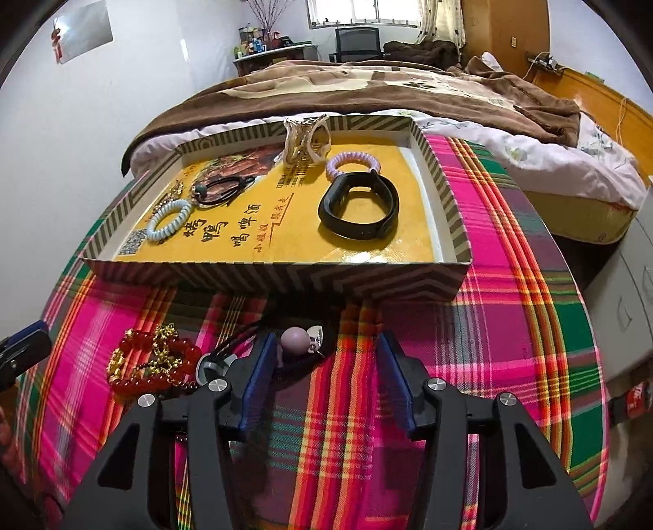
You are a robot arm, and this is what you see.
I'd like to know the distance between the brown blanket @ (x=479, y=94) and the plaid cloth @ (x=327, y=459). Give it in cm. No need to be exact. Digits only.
129
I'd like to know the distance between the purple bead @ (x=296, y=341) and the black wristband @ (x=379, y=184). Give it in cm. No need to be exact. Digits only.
13
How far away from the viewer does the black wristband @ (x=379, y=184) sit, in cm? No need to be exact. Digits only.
18
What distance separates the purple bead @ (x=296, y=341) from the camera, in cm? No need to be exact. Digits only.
12
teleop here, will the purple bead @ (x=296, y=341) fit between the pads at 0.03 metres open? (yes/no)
Yes
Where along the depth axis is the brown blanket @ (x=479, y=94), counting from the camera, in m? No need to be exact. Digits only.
0.74
